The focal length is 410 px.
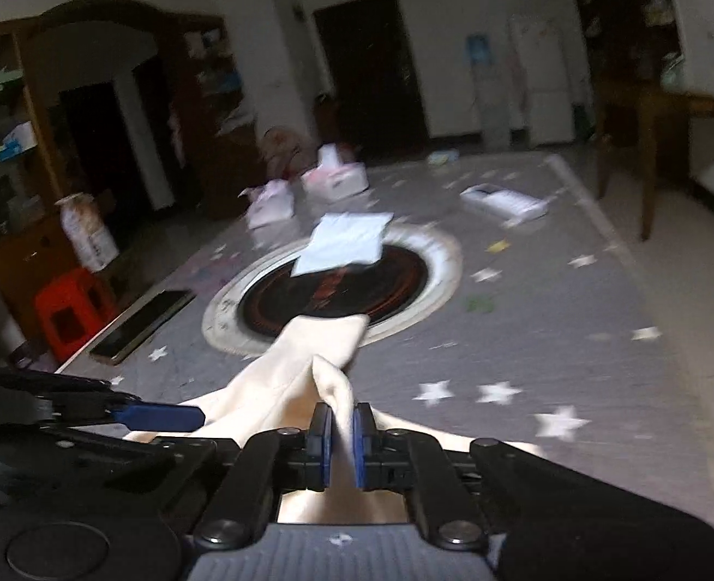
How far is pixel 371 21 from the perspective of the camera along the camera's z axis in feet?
12.678

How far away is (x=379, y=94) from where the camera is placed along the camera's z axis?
4.270 metres

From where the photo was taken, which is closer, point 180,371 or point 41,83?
point 180,371

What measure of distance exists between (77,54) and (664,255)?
14.921ft

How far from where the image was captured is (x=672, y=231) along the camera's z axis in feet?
5.597

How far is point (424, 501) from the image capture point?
2.50 inches

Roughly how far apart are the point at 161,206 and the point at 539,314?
490.1 centimetres

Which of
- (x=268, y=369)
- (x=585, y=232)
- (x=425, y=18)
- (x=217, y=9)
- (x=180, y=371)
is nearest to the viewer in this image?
(x=268, y=369)

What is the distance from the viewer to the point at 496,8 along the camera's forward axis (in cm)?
342.9

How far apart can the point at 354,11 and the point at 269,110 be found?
62.61 inches

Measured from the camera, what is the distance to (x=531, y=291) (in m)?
0.358

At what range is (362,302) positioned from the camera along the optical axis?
0.419 meters

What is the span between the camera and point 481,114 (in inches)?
159.73

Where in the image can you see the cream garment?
(308, 368)

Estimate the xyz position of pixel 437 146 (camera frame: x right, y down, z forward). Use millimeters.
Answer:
(912, -1638, 4336)

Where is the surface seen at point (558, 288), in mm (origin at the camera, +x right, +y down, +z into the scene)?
(191, -4, 350)

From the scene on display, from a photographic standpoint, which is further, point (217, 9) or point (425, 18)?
point (425, 18)

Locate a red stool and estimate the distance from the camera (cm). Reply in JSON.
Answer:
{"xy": [68, 308], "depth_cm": 157.7}

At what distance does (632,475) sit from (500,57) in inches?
182.00
